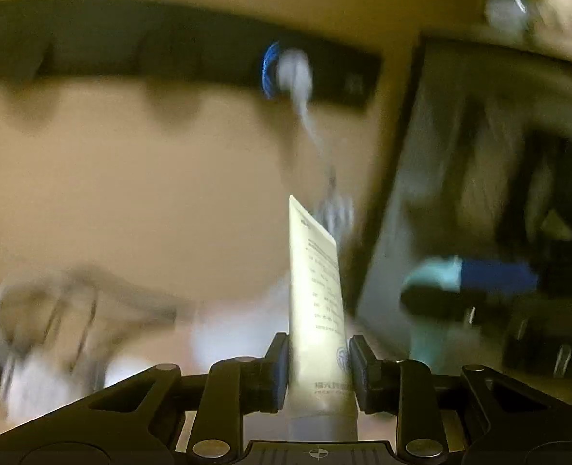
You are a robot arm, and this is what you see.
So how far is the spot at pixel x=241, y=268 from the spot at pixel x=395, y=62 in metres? 0.353 m
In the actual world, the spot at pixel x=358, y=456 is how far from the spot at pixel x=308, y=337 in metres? 0.077 m
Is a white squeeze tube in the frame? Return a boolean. True
